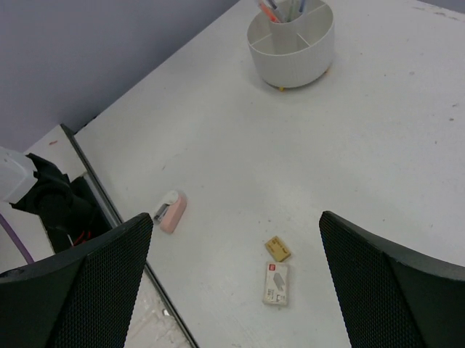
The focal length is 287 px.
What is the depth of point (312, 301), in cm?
36.5
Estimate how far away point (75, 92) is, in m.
0.656
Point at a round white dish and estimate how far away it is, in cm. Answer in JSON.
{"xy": [291, 63], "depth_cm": 46.5}
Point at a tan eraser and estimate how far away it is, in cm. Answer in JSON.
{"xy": [277, 248], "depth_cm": 40.0}
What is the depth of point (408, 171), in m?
0.405
